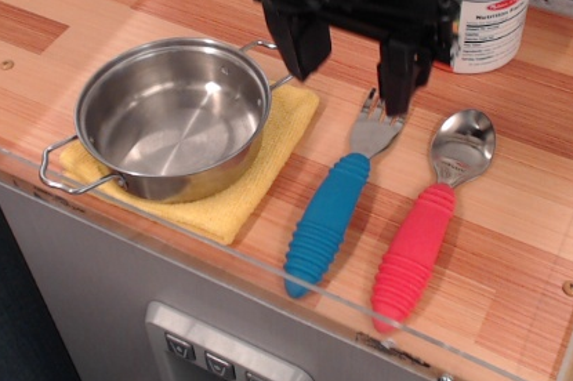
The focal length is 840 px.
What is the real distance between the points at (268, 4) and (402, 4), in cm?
6.6
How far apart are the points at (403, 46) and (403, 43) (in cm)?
0.1
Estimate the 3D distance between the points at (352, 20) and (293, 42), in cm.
3.5
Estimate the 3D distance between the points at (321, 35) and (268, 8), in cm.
4.0
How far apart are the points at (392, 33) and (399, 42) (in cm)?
0.9
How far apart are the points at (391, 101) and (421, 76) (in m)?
0.022
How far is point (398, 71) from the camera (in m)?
0.355
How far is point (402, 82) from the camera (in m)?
0.359
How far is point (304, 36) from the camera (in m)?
0.392
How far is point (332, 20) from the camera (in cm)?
37.1
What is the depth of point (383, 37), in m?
0.360
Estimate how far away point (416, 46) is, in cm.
34.5
